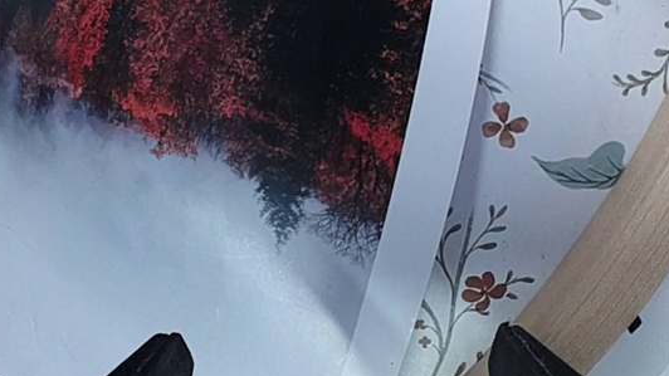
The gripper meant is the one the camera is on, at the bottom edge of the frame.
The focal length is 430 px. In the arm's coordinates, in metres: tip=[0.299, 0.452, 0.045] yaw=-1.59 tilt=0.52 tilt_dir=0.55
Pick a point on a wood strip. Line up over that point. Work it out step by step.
Wood strip: pixel (604, 282)
Where the gripper would land: (370, 303)
Offset right in the picture ≈ 0.065 m
Offset up in the picture ≈ 0.016 m
Picture right, in the arm's axes = (cos(yaw), sin(yaw)) = (cos(-1.59), sin(-1.59)) = (-0.019, -1.000)
Picture up, in the arm's axes = (-sin(yaw), cos(yaw)) = (1.000, -0.019)
Move = offset right · picture right + offset up · picture up = 0.065 · (-0.019, -1.000) + 0.016 · (1.000, -0.019) = (0.015, -0.065) m
Target = tip + move = (0.299, 0.452) + (0.015, -0.065) = (0.314, 0.387) m
Length of the move = √(0.015² + (-0.065)²) = 0.067 m
Already lined up (within 0.02 m)? 0.067 ≥ 0.02, so no
